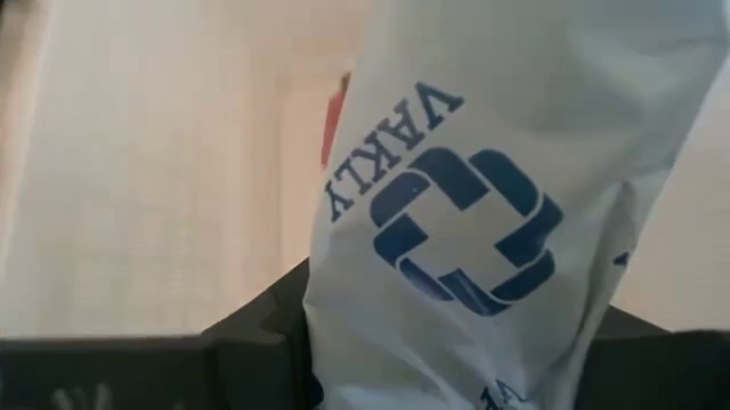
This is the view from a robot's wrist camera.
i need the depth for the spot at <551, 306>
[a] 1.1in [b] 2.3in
[b] 2.3in
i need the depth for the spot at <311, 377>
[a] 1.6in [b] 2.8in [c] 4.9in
[b] 2.8in
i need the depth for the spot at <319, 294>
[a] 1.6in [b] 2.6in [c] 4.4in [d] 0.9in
[b] 2.6in
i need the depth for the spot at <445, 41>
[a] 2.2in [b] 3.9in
[a] 2.2in
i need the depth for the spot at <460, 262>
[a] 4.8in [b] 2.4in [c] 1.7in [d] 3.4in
[b] 2.4in
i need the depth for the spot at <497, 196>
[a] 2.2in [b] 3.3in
[a] 2.2in
